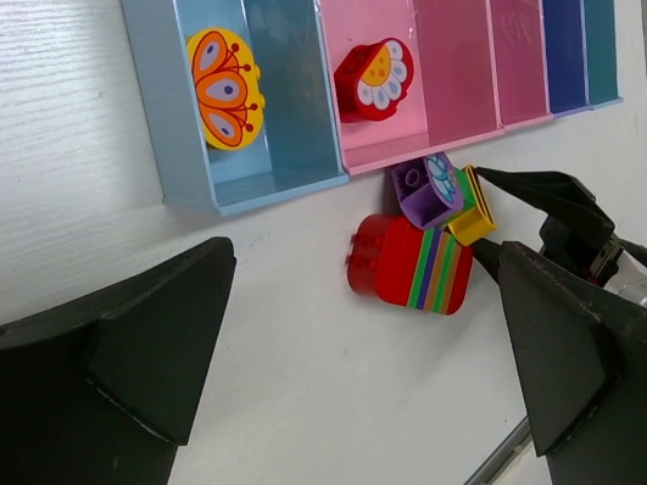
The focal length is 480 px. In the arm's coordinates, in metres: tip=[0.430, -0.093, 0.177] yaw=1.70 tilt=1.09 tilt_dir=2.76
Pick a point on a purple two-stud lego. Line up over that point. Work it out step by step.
Purple two-stud lego: pixel (429, 193)
Going straight down, the gripper lands at: (174, 225)
Gap right in the image ≈ 0.167 m
Gap up in the image ≈ 0.020 m
Image right, in the arm's axes = (cos(yaw), sin(yaw)) = (cos(1.70), sin(1.70)) = (-0.129, 0.992)
Image up, in the arm's axes = (-sin(yaw), cos(yaw)) = (-0.992, -0.129)
Move = gap right * image right + gap up * image up = 0.167 * (-0.129, 0.992) + 0.020 * (-0.992, -0.129) = (-0.041, 0.163) m
Goal = tip + move = (0.430, -0.093) + (-0.041, 0.163) = (0.389, 0.070) m
Distance to move = sqrt((-0.041)^2 + 0.163^2) = 0.168 m
Lined up before moving (within 0.02 m)? 0.168 >= 0.02, so no
